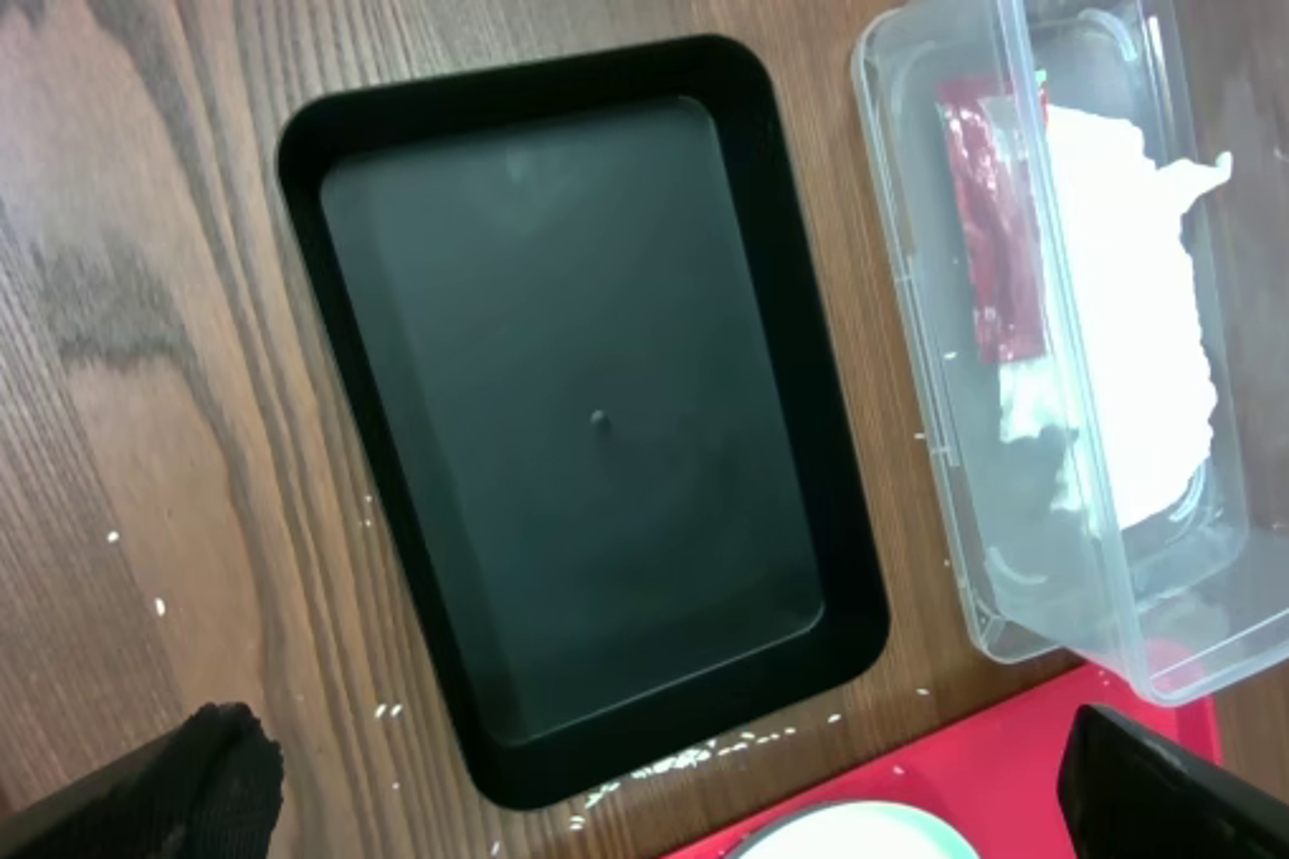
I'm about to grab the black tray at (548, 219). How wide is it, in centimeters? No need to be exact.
about 20 cm

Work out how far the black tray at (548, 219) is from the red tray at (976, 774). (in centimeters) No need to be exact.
about 35 cm

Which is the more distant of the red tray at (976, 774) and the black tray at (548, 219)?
the red tray

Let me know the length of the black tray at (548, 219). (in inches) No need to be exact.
about 11 in

